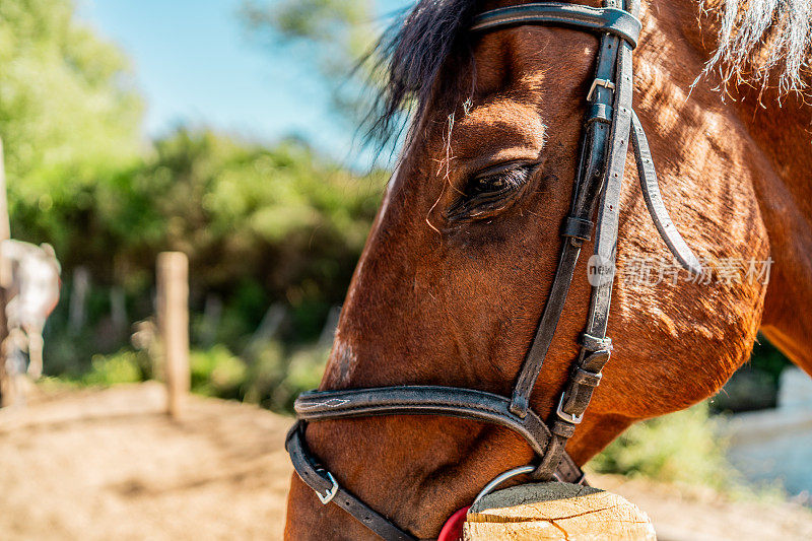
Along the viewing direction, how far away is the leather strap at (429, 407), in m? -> 0.540 m
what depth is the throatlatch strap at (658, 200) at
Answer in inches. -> 21.3 in
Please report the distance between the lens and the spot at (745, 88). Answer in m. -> 0.605 m
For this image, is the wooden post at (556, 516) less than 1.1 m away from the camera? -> yes
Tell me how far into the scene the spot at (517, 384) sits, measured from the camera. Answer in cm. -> 53.7 cm
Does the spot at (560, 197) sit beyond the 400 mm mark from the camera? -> yes
